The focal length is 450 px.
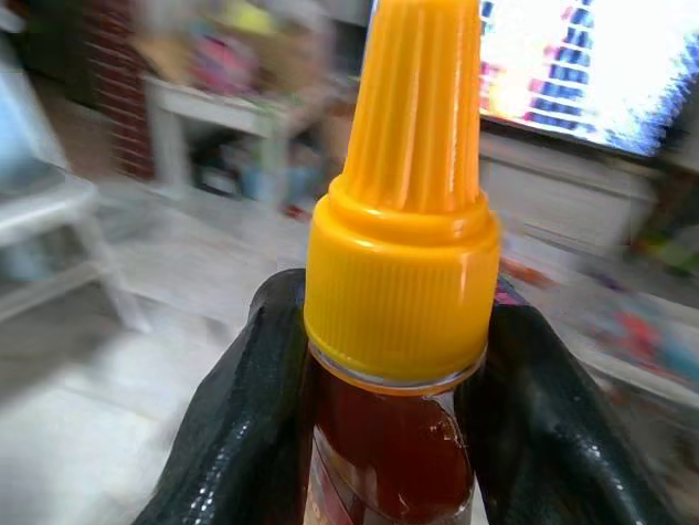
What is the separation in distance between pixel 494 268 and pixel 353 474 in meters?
0.04

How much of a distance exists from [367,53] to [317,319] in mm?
38

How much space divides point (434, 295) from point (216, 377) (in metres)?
0.03

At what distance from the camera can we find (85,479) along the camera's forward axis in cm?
82.9

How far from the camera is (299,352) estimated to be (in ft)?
0.21

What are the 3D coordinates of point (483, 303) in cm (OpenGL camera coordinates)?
(1.9, -0.6, -6.3)

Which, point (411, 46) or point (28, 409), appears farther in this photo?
point (28, 409)

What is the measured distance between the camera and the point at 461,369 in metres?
0.07

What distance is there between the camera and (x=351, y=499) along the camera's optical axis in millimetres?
75

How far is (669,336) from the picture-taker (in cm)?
101.9

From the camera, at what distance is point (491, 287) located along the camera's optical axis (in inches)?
2.55

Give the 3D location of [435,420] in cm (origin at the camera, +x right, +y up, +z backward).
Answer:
(1.3, -2.4, -6.8)

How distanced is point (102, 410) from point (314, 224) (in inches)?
41.10

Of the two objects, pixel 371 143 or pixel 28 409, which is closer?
pixel 371 143

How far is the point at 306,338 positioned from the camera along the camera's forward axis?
0.07 m

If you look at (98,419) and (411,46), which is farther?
(98,419)

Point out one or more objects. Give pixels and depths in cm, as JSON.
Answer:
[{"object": "sauce bottle", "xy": [396, 274], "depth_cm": 5.8}]

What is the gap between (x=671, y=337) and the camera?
1016 millimetres
